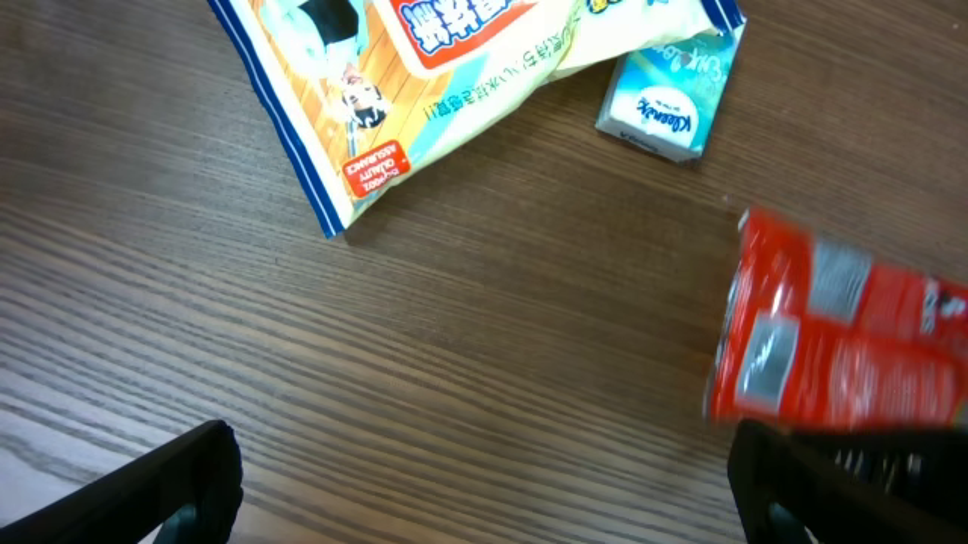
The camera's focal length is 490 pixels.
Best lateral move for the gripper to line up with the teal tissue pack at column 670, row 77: right.
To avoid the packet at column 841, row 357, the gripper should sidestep left.
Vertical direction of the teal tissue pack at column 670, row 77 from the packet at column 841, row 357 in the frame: up
